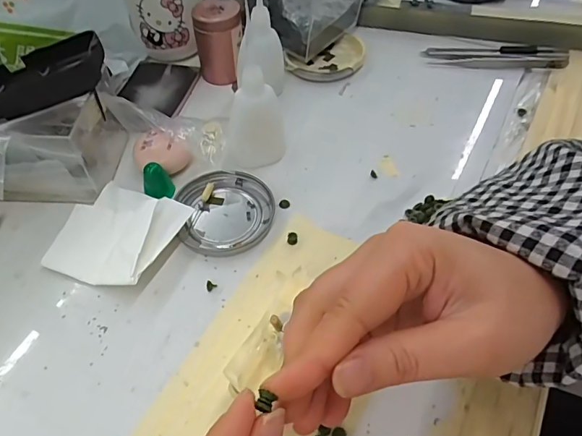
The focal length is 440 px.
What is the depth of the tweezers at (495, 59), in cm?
42.6
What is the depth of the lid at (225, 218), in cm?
34.0
